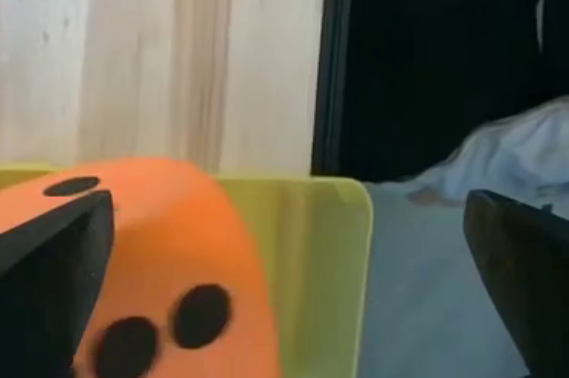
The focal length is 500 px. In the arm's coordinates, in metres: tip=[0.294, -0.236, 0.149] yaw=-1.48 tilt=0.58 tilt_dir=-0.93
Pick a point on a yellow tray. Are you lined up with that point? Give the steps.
Yellow tray: pixel (307, 215)
Where the gripper would land: (114, 144)
Gap right in the image ≈ 0.104 m
Gap up in the image ≈ -0.046 m
Image right, in the arm's axes = (cos(yaw), sin(yaw)) = (cos(-1.48), sin(-1.48)) = (0.091, -0.996)
Image up, in the arm's axes = (-sin(yaw), cos(yaw)) = (0.996, 0.091)
Move = gap right · image right + gap up · image up = 0.104 · (0.091, -0.996) + (-0.046) · (0.996, 0.091) = (-0.036, -0.108) m
Goal = tip + move = (0.294, -0.236) + (-0.036, -0.108) = (0.258, -0.344) m
Distance to move = √((-0.036)² + (-0.108)²) = 0.114 m
Lined up (within 0.02 m)? 0.114 ≥ 0.02, so no
